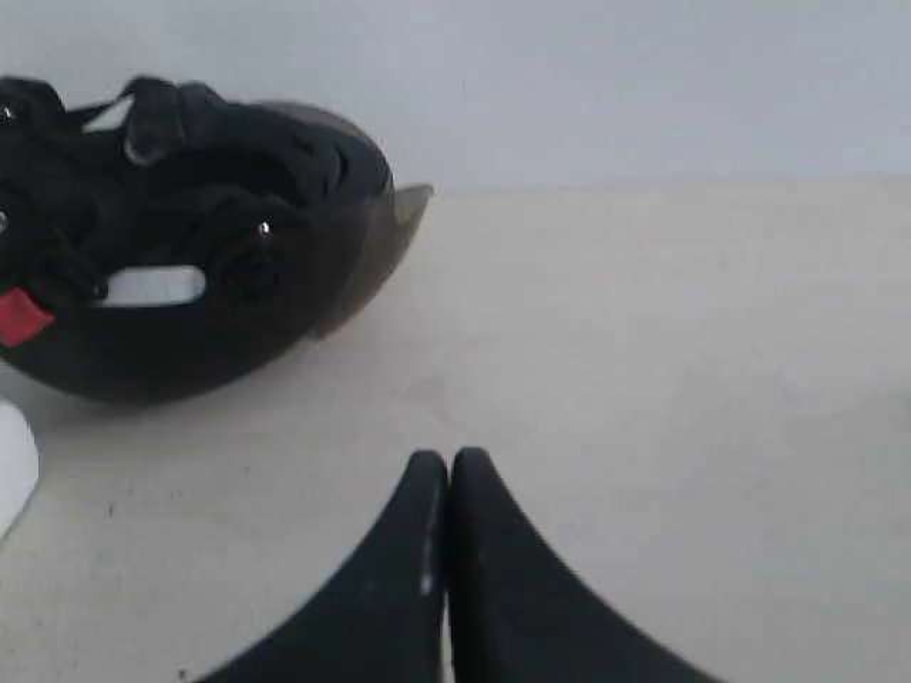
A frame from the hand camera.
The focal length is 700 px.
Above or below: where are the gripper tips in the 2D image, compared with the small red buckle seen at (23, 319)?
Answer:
Below
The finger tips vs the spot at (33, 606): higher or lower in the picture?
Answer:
Higher
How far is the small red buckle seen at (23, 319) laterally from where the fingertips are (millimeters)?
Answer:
Left by 200 mm
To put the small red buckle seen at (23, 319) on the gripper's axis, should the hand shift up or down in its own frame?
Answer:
Down
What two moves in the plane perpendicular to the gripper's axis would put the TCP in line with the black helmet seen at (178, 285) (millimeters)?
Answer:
Left by 133 mm, then down by 38 mm
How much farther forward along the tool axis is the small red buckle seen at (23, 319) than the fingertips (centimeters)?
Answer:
Around 21.2 cm
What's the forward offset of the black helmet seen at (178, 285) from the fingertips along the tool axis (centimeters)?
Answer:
Around 23.2 cm
